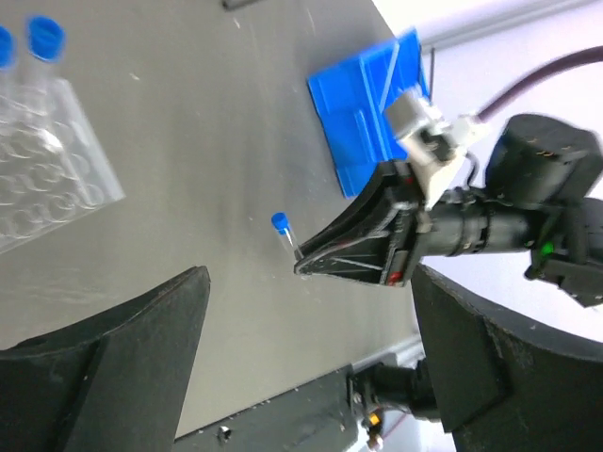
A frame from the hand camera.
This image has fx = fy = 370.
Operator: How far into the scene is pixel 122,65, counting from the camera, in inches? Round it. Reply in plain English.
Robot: Pixel 122,65 appears at a camera distance of 11 inches.
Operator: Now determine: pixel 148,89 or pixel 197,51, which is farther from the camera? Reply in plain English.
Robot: Of pixel 148,89 and pixel 197,51, the one sitting further away is pixel 197,51.
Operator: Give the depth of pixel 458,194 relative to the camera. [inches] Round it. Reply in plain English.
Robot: In camera coordinates, pixel 458,194 has a depth of 12 inches.
